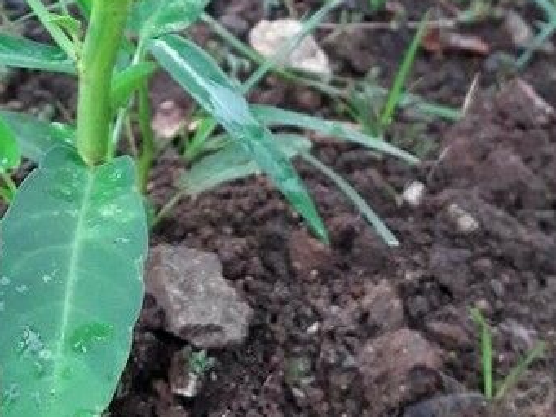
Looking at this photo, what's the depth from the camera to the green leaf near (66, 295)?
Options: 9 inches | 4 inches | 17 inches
17 inches
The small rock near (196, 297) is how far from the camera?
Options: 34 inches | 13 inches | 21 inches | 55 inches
21 inches
